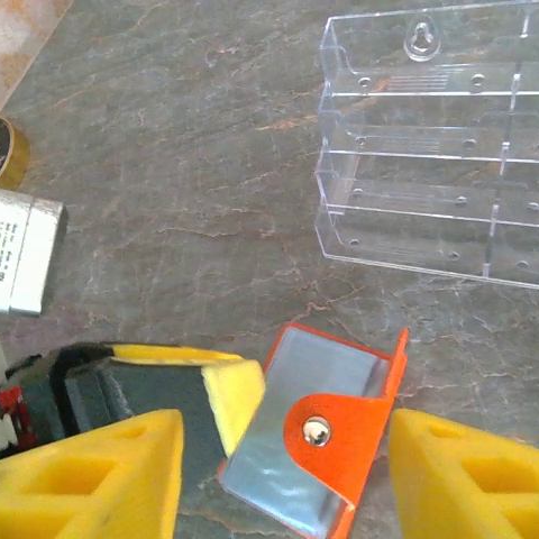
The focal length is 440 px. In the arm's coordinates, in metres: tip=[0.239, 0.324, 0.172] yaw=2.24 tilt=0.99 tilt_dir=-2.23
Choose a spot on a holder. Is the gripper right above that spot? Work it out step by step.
Holder: at (485, 170)
Spot straight below the gripper: (391, 470)
Gap right in the picture ≈ 0.074 m
Gap up in the picture ≈ 0.150 m
Picture right, in the arm's axes = (cos(yaw), sin(yaw)) = (cos(2.24), sin(2.24)) = (-0.620, 0.784)
Picture up, in the arm's axes = (-sin(yaw), cos(yaw)) = (-0.784, -0.620)
Move = gap right * picture right + gap up * picture up = 0.074 * (-0.620, 0.784) + 0.150 * (-0.784, -0.620) = (-0.163, -0.035) m
New position = tip + move = (0.239, 0.324) + (-0.163, -0.035) = (0.076, 0.289) m
Distance to move = sqrt((-0.163)^2 + (-0.035)^2) = 0.167 m
Lined up (within 0.02 m)? 0.167 >= 0.02, so no
